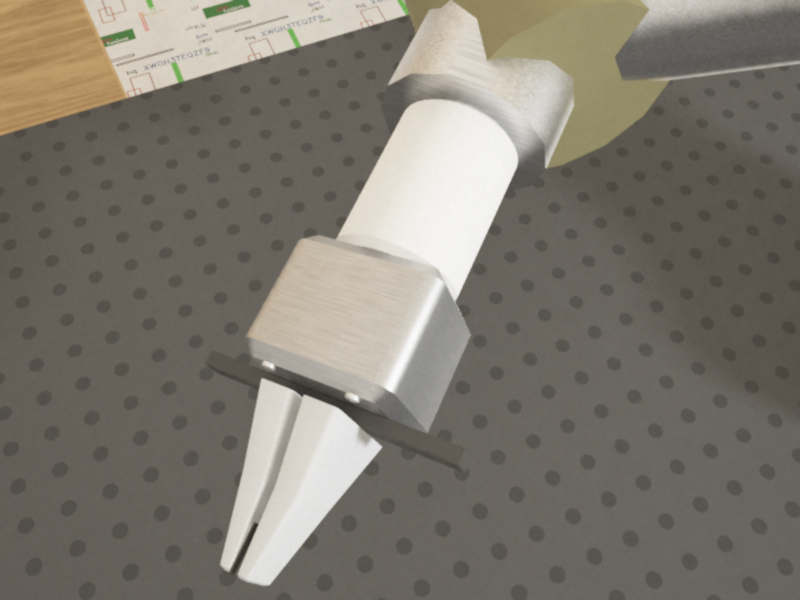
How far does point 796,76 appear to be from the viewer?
0.505 metres

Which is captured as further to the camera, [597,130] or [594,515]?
[594,515]

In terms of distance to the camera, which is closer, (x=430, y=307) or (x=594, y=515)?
(x=430, y=307)

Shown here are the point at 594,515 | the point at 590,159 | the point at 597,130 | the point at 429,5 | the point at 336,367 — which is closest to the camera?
the point at 336,367

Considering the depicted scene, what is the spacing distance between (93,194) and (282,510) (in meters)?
0.304

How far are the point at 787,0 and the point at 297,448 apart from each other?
22.0 cm

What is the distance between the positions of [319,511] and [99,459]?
0.187 metres

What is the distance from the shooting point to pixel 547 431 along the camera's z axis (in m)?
0.383

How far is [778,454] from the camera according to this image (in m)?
0.380

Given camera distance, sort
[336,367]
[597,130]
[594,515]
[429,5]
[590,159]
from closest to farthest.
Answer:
[336,367] → [429,5] → [597,130] → [594,515] → [590,159]

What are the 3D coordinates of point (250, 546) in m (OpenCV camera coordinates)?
(-0.047, 0.078, 0.224)

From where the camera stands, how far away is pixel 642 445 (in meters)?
0.380

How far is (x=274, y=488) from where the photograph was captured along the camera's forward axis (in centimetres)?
22.8

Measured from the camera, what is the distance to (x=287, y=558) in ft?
0.773

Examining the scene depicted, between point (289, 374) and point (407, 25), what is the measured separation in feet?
1.189

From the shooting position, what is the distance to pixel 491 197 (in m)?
0.265

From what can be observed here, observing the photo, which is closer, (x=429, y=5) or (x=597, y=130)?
(x=429, y=5)

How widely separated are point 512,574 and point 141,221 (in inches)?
11.74

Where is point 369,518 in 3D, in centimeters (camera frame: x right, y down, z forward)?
(-1.6, 11.1, 36.1)

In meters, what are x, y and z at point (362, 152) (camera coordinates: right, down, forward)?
(-0.025, -0.097, 0.467)

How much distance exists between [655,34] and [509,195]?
0.196m

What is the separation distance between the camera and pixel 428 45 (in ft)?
0.881

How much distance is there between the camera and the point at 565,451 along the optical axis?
1.241 ft
